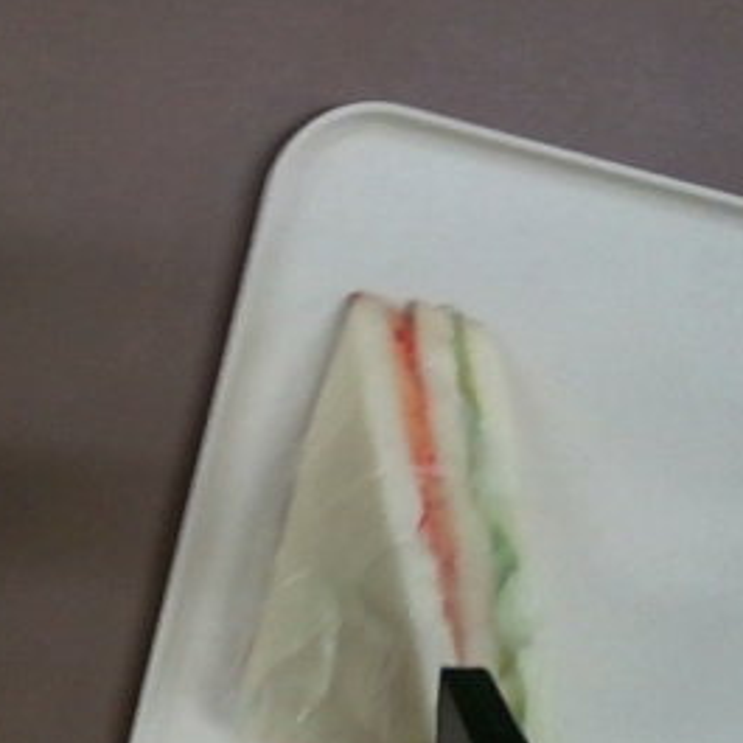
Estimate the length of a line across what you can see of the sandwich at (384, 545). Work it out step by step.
Actual size ≈ 7.6 cm
Edges: (287, 521), (526, 582)
Size in pixels = sqrt((526 - 287)^2 + (582 - 521)^2) = 247 px
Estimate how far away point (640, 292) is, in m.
0.362
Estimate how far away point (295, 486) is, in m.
0.345
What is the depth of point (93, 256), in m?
0.339
